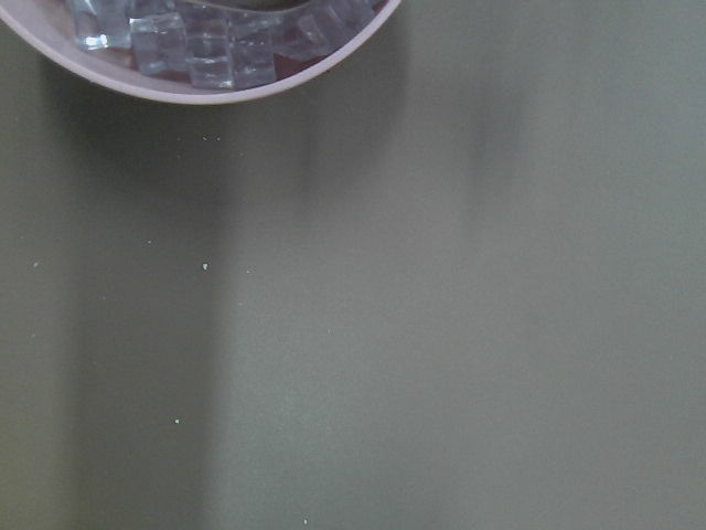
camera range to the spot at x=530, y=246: 12.3 in
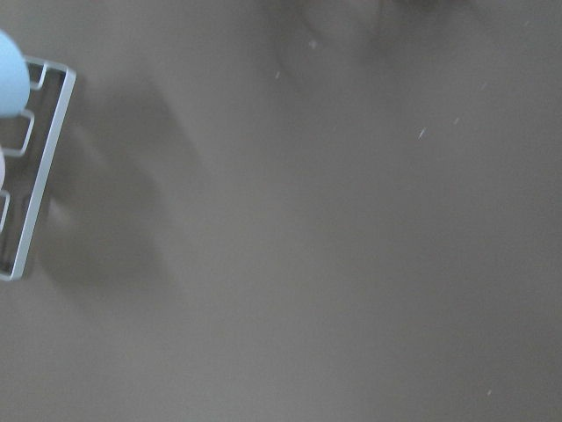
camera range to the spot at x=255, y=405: 14.6 in
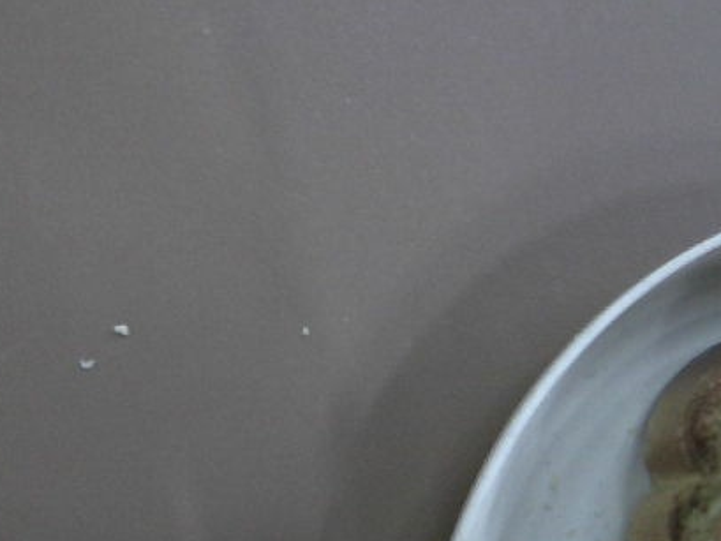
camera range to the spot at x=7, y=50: 6.2 in
